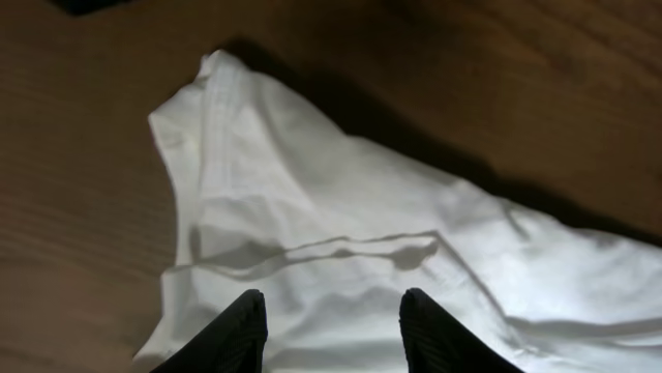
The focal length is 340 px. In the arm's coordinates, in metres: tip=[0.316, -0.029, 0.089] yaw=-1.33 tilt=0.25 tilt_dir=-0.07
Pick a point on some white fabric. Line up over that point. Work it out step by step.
White fabric: pixel (325, 223)
Going straight down, the gripper lands at: (320, 216)
Offset right in the image ≈ 0.003 m
Offset up in the image ≈ -0.005 m
Image right, in the arm's axes = (cos(yaw), sin(yaw)) = (cos(-1.33), sin(-1.33)) = (0.238, -0.971)
Image up, in the arm's axes = (-sin(yaw), cos(yaw)) = (0.971, 0.238)
Move = offset right × image right + offset up × image up = 0.003 × (0.238, -0.971) + (-0.005) × (0.971, 0.238) = (-0.004, -0.004) m
Goal = tip + move = (0.316, -0.029) + (-0.004, -0.004) = (0.312, -0.033) m
Distance to move = √((-0.004)² + (-0.004)²) = 0.006 m
Lined up to begin with (within 0.02 m)? 0.006 < 0.02, so yes
